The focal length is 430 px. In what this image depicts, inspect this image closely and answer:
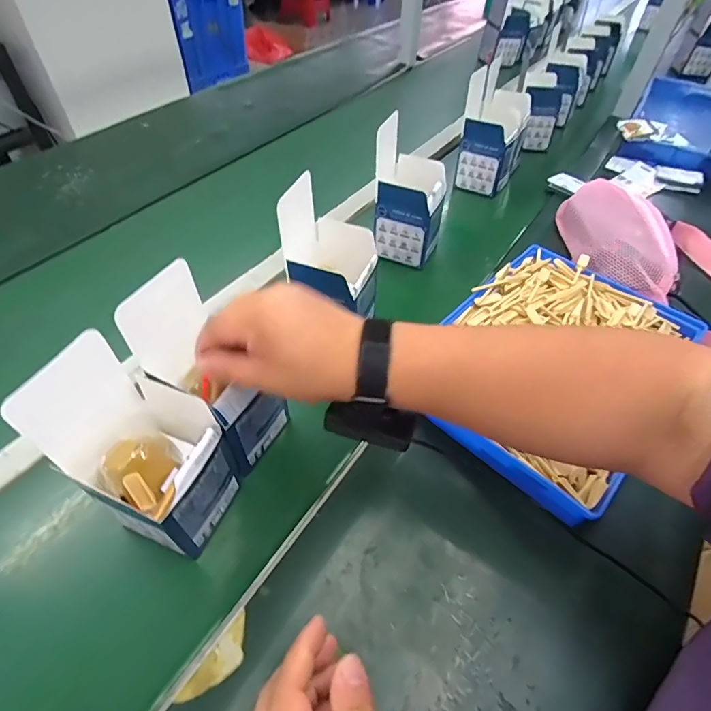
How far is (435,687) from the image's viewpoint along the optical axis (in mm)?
323

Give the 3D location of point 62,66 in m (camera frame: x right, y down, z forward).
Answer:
(-1.087, -1.074, 1.605)

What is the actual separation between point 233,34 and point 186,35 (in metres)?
0.271

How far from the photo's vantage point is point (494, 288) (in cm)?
55.0

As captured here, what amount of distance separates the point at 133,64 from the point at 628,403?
225.7 centimetres

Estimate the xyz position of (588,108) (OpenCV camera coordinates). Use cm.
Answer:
(54.6, -57.8, 101.2)

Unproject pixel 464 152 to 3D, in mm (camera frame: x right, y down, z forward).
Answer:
(190, -354, 752)

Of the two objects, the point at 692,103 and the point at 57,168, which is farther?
the point at 692,103

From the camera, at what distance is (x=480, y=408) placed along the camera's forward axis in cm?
30.0

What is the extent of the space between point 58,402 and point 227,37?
2.360 metres

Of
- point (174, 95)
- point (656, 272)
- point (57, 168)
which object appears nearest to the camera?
point (656, 272)

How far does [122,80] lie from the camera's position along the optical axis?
70.50 inches

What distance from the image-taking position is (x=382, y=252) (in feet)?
2.133

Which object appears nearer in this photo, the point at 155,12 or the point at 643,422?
the point at 643,422

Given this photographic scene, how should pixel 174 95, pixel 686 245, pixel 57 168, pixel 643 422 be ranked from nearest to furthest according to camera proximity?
pixel 643 422
pixel 686 245
pixel 57 168
pixel 174 95

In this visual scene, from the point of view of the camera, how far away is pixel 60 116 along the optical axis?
1689 mm

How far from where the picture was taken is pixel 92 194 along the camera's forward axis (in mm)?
743

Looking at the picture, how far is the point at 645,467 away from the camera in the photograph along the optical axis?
28.5cm

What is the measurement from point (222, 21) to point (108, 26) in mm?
526

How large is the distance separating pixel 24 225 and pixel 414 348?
73.8 cm

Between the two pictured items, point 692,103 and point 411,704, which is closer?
point 411,704

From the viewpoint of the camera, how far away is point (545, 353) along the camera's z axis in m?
0.276

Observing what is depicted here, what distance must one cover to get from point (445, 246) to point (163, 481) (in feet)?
2.141
